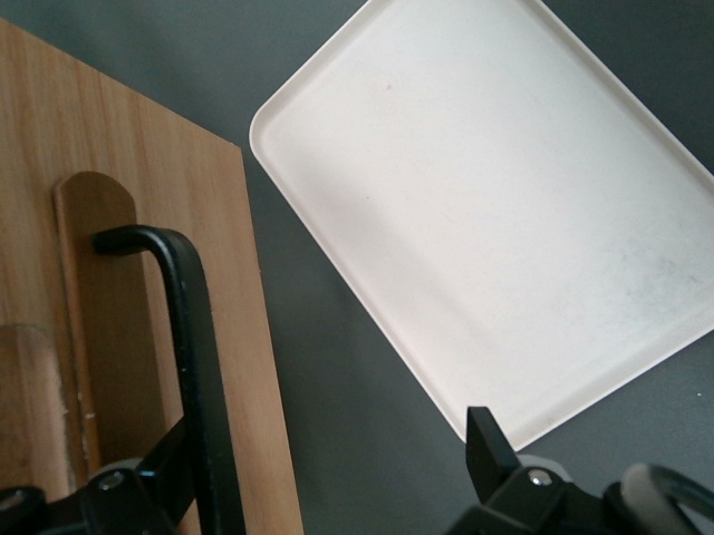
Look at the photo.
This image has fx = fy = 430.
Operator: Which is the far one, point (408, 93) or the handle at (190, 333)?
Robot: Point (408, 93).
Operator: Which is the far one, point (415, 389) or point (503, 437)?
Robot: Point (415, 389).
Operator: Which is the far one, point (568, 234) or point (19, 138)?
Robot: Point (568, 234).
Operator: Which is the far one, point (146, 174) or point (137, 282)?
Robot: Point (146, 174).
